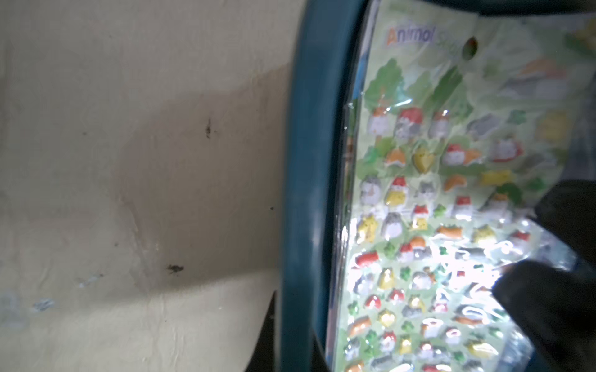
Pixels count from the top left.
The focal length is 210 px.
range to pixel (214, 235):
10.3 cm
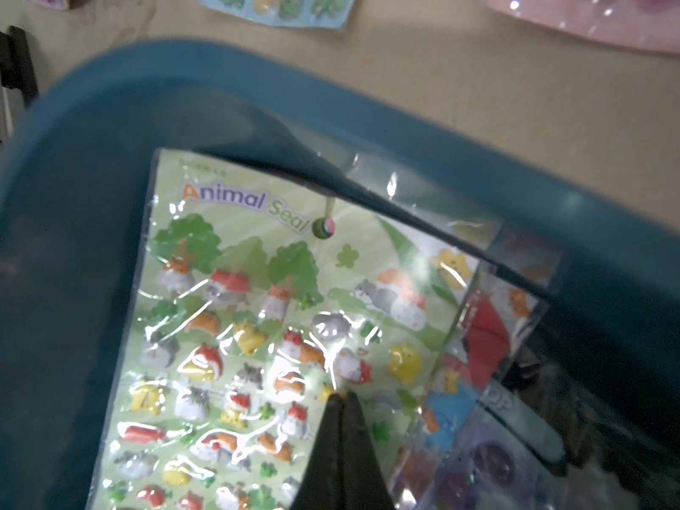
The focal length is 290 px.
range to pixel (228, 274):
8.9 cm
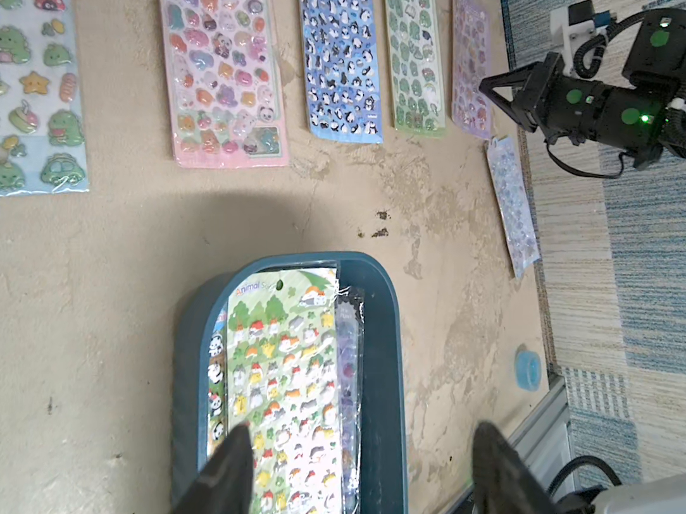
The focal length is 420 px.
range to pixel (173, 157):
28.4 cm
